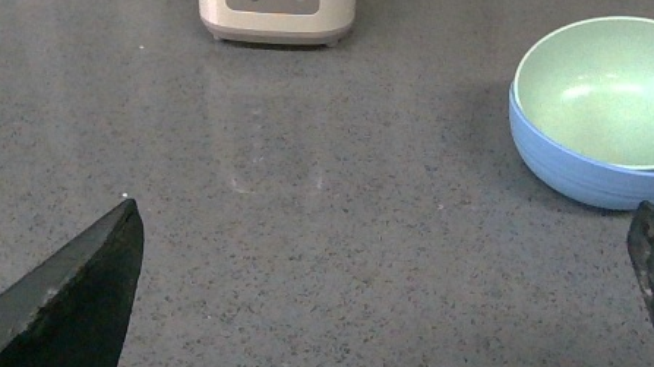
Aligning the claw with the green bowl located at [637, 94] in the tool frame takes 8.6 inches right and 5.4 inches down.
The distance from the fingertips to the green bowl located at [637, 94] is 15.2 inches.
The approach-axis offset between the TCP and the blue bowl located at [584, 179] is 7.8 inches.
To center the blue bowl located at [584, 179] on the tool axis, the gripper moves 5.7 inches right and 5.7 inches down.
